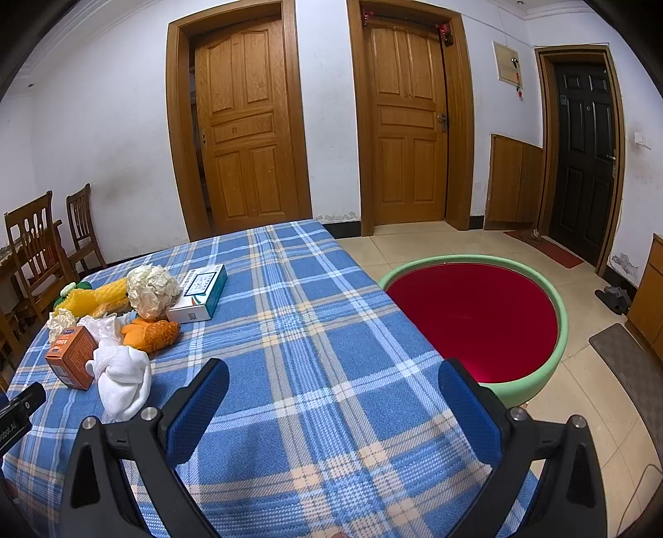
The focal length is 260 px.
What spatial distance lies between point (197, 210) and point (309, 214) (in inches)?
35.36

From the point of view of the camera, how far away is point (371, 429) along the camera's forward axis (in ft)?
0.412

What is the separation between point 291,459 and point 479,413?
0.320 ft

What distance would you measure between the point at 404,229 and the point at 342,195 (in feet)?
2.011

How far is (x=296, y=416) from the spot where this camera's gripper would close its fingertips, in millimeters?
47

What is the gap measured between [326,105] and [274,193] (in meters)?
0.802

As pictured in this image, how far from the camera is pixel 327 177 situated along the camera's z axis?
1644 mm

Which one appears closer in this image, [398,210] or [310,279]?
[310,279]

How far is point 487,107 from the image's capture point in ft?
4.575

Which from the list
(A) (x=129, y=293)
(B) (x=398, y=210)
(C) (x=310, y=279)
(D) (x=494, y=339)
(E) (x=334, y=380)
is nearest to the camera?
(E) (x=334, y=380)

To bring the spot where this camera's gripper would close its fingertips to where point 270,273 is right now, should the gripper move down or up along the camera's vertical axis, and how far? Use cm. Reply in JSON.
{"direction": "up", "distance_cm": 5.3}

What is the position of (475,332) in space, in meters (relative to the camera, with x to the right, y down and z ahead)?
(0.249, 0.078, 0.388)

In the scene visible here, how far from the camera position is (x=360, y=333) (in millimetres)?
197

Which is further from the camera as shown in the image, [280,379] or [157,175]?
[157,175]

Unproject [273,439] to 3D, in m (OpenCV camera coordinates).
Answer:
(-0.033, 0.086, 0.123)

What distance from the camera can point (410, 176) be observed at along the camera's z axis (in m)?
1.925

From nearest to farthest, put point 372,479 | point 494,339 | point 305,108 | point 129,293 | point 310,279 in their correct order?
1. point 372,479
2. point 129,293
3. point 310,279
4. point 494,339
5. point 305,108

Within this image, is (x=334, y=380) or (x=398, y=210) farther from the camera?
(x=398, y=210)

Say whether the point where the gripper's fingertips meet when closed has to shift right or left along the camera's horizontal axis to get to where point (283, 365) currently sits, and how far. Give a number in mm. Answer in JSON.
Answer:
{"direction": "left", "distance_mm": 36}

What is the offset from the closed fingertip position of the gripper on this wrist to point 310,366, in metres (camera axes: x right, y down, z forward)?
(-0.017, 0.018, 0.042)

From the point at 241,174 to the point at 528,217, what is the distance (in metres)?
2.699

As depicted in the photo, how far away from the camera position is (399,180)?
192.9 centimetres

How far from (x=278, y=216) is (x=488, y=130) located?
192.2 cm

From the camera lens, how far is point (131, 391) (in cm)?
12.3

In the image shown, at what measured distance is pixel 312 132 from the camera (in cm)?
146.3

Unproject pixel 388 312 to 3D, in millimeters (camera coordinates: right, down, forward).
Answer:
(49, 22, 216)

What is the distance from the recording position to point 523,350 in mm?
287
